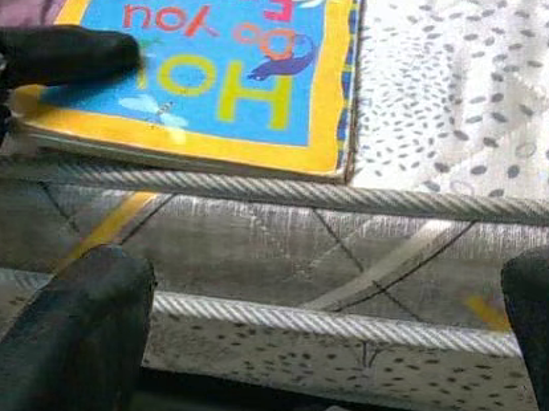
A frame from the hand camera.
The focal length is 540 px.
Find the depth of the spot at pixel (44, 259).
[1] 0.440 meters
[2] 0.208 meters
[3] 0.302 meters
[3] 0.302 meters
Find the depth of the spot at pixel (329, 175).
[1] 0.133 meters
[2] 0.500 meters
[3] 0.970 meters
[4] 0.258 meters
[4] 0.258 meters
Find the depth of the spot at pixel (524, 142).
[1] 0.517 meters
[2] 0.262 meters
[2] 0.262 meters
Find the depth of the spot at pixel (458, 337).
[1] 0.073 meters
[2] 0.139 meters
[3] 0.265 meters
[3] 0.265 meters
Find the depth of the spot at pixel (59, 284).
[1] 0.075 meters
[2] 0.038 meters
[1] 0.075 meters
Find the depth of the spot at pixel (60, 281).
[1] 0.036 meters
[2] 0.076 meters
[2] 0.076 meters
